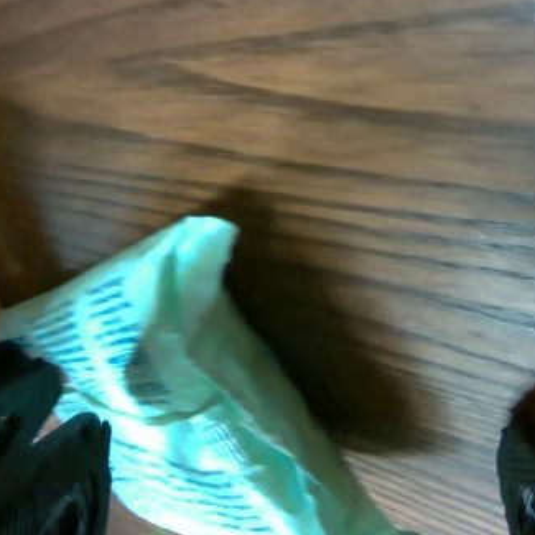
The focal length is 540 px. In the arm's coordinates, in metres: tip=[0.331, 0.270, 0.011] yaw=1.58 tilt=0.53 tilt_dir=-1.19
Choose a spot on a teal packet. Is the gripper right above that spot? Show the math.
Teal packet: pixel (229, 468)
Spot straight below the gripper: (363, 373)
Gap right in the image ≈ -0.018 m
Gap up in the image ≈ -0.016 m
Image right, in the arm's axes = (cos(yaw), sin(yaw)) = (cos(1.58), sin(1.58)) = (-0.009, 1.000)
Image up, in the arm's axes = (-sin(yaw), cos(yaw)) = (-1.000, -0.009)
Move = gap right * image right + gap up * image up = -0.018 * (-0.009, 1.000) + (-0.016) * (-1.000, -0.009) = (0.016, -0.018) m
Goal = tip + move = (0.331, 0.270) + (0.016, -0.018) = (0.347, 0.252) m
Distance to move = sqrt(0.016^2 + (-0.018)^2) = 0.024 m
Lined up (within 0.02 m)? 0.024 >= 0.02, so no
